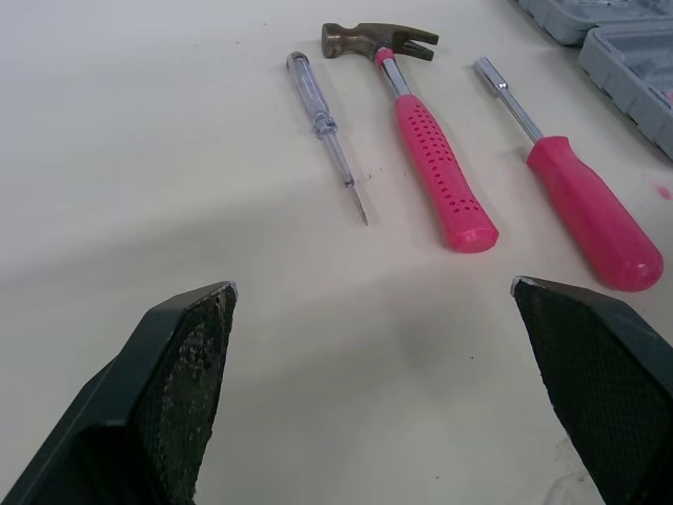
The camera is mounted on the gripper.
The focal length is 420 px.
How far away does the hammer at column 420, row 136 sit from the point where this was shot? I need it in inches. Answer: 8.6 inches
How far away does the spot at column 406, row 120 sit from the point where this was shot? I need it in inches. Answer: 8.8 inches
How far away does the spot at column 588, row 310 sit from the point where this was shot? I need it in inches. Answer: 2.9 inches
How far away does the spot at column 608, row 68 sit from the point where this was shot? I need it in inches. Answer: 10.4 inches
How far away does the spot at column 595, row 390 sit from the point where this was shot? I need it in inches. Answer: 2.8 inches
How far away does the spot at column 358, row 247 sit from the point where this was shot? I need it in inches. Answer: 7.3 inches
